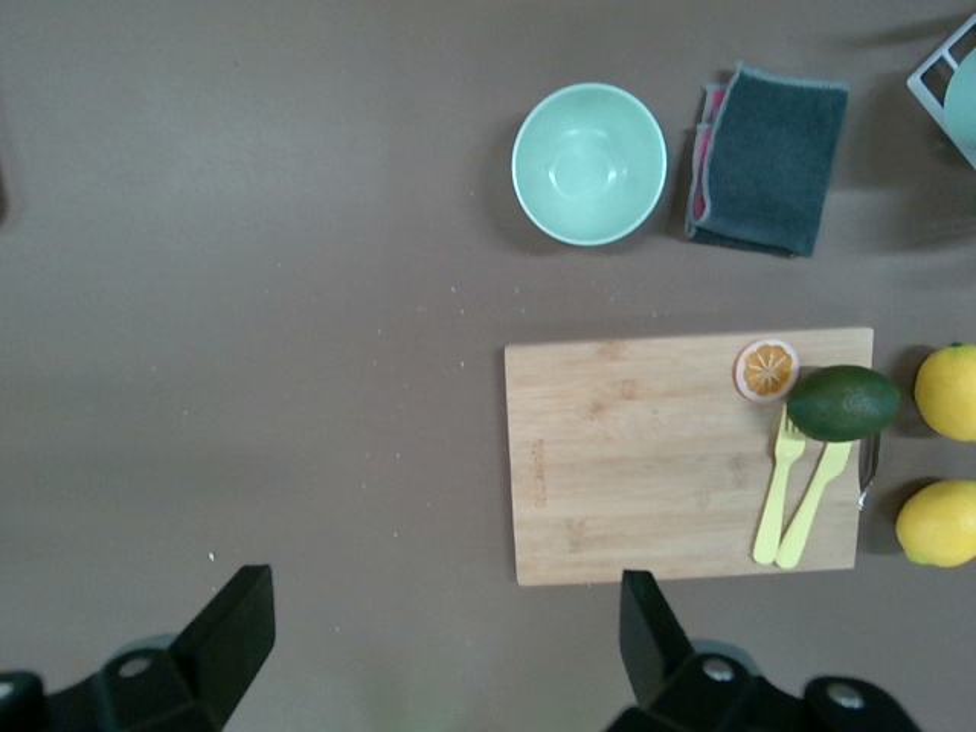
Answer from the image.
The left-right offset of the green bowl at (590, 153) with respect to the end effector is 97 mm right.
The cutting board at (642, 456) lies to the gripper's right.
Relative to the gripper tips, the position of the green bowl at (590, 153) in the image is higher.
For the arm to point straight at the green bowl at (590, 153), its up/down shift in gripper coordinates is 200 mm up.
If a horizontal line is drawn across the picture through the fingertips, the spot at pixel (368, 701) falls below it.
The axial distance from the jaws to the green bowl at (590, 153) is 352 mm.
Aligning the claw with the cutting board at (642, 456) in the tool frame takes 154 mm right and 66 mm down.
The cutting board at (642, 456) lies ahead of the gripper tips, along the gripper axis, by 375 mm.
